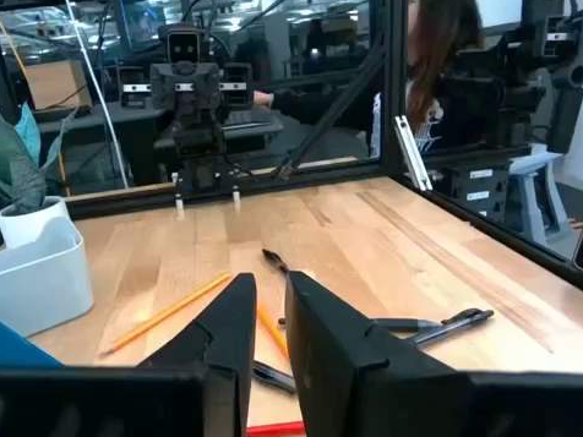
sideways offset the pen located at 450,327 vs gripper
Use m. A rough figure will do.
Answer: The side-to-side move that centers the gripper on the pen located at 450,327 is 0.17 metres right.
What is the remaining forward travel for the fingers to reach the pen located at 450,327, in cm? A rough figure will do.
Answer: In the pointing direction, the distance still to close between the jaws and the pen located at 450,327 is 19 centimetres.
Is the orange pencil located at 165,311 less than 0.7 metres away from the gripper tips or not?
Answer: Yes.
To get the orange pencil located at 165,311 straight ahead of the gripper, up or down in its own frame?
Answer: In the end effector's frame, the vertical direction toward the orange pencil located at 165,311 is down.
